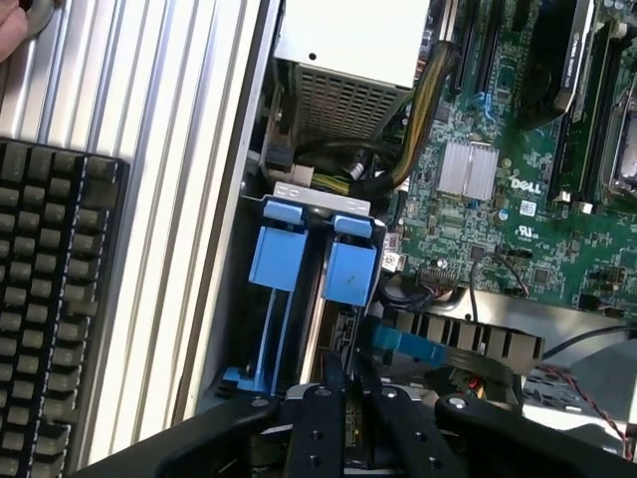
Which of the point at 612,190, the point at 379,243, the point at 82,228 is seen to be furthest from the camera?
the point at 612,190

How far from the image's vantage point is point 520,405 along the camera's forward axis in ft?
0.80

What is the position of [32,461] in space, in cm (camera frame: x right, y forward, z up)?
(-21.8, 29.6, -16.6)

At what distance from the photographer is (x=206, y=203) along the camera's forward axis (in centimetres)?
33.5

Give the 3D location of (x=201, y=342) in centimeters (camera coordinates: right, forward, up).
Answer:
(-4.8, 16.2, -4.1)

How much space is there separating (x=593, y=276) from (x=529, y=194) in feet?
0.29

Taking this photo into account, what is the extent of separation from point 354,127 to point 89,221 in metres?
0.21

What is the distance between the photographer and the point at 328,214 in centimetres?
18.5

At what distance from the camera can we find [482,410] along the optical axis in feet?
0.32

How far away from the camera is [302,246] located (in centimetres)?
17.9

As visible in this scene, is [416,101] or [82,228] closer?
[416,101]

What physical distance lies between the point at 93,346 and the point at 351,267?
0.819ft

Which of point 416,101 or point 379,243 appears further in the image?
point 416,101

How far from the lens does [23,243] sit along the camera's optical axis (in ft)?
0.95

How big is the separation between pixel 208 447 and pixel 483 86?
0.33m

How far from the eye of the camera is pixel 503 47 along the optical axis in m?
0.33

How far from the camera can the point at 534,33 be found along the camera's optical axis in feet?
1.02
